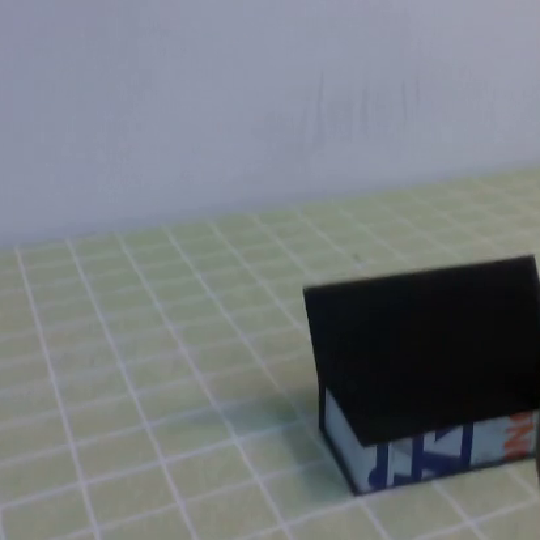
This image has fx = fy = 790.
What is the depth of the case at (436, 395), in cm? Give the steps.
True size: about 13.0 cm
Edge pixels: (419, 270), (448, 475)
Size in the image = sqrt((448 - 419)^2 + (475 - 270)^2) = 207 px
Distance from the camera = focal length * true size / size in the image = 790 * 13.0 / 207 = 49.6 cm
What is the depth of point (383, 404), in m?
0.49
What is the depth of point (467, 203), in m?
0.87
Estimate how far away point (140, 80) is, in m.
0.77
